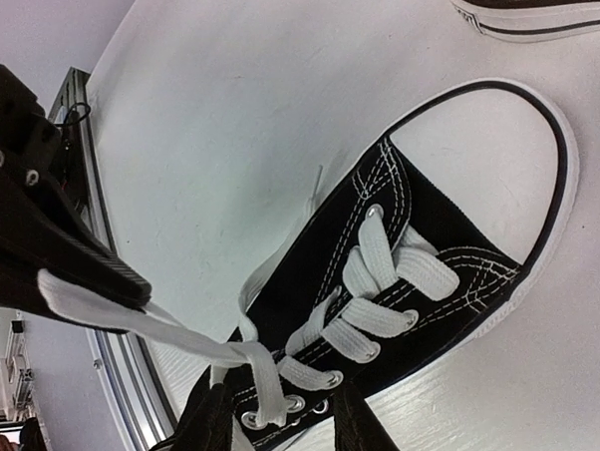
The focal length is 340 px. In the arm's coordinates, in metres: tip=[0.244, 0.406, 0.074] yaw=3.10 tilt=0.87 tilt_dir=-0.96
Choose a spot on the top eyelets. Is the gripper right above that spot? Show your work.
Top eyelets: pixel (296, 406)
Spot straight below the gripper: (315, 384)
Error right in the picture ~ -0.010 m
Error up in the picture ~ -0.010 m
Picture right, in the arm's axes = (cos(yaw), sin(yaw)) = (cos(3.10), sin(3.10)) = (-0.999, 0.042)
Picture up, in the arm's axes = (-sin(yaw), cos(yaw)) = (-0.042, -0.999)
Move = error right * picture right + error up * picture up = -0.010 * (-0.999, 0.042) + (-0.010) * (-0.042, -0.999) = (0.010, 0.010) m
Target = tip + move = (0.244, 0.406) + (0.010, 0.010) = (0.254, 0.416) m
Length of the move = sqrt(0.010**2 + 0.010**2) = 0.014 m
Lined up (within 0.02 m)? 0.014 < 0.02, so yes
